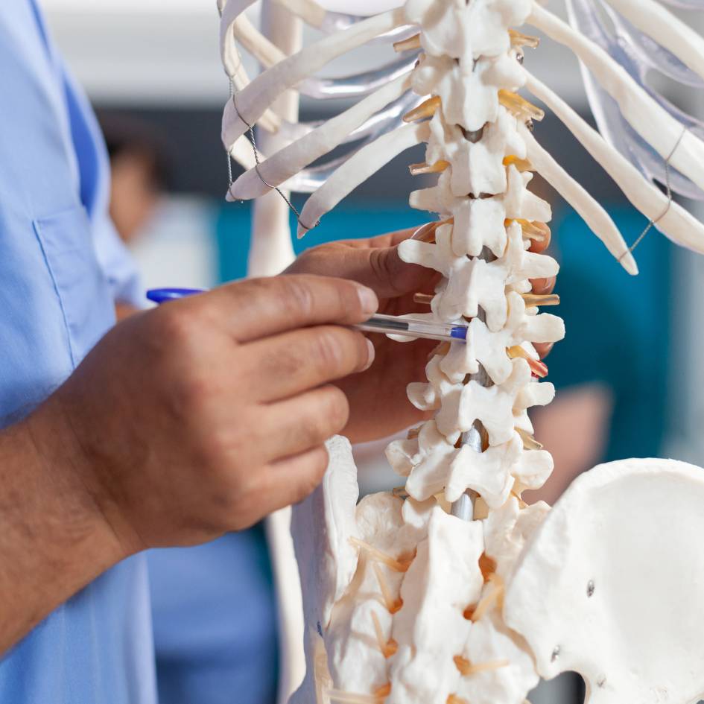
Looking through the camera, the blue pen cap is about 25.2 in away.
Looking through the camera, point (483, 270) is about 21.0 in away.
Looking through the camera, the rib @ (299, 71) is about 20.0 in away.
